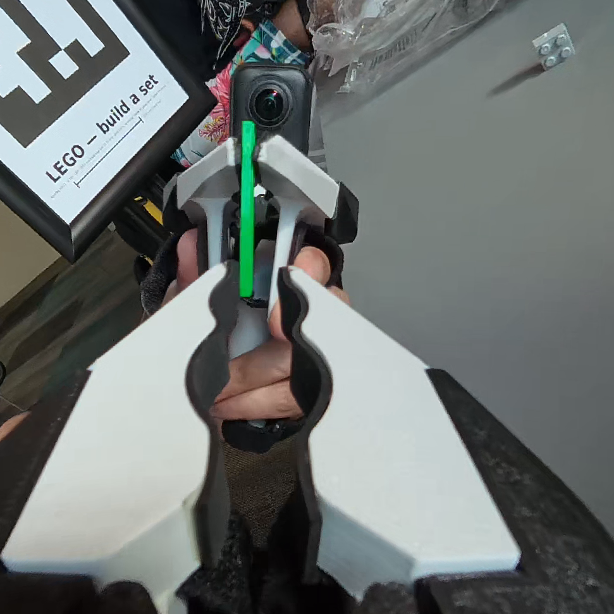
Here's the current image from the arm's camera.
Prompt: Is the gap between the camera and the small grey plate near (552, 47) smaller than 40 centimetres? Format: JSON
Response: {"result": true}

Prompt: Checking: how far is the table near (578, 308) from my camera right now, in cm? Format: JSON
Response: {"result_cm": 19}

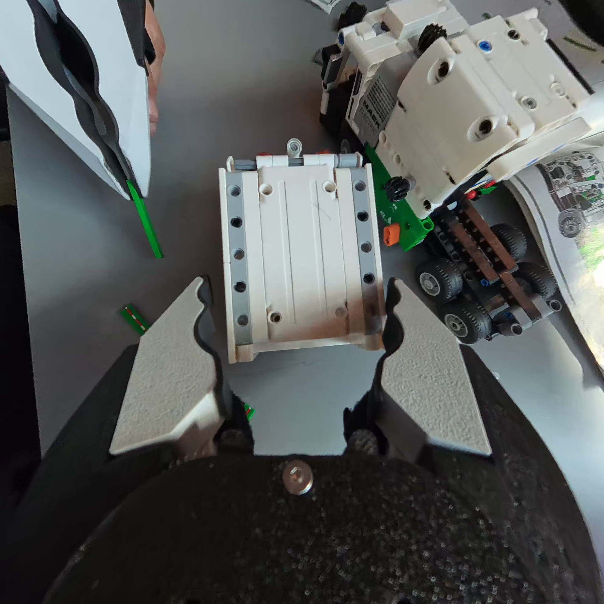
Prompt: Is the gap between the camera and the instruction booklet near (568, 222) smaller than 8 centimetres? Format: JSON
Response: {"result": false}

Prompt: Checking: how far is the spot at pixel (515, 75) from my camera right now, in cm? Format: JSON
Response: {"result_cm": 11}

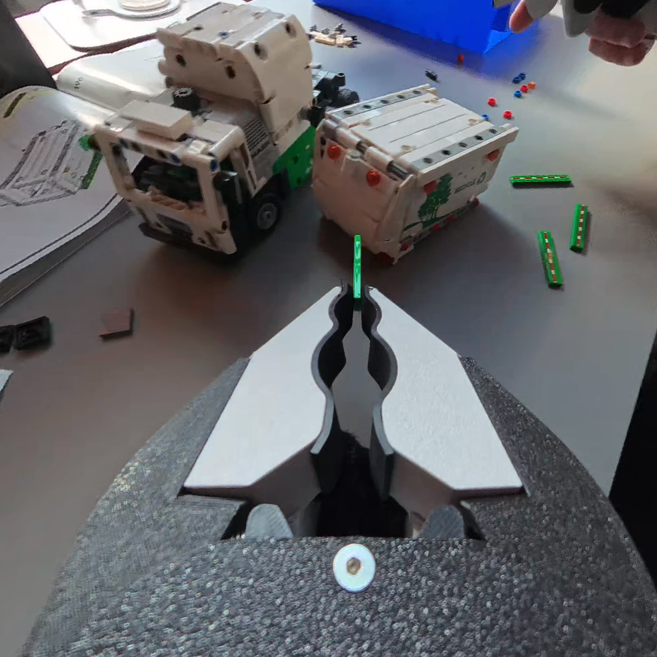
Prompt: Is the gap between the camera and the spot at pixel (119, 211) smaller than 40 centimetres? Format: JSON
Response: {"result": true}

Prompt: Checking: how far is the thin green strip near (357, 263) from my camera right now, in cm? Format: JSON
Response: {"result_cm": 15}

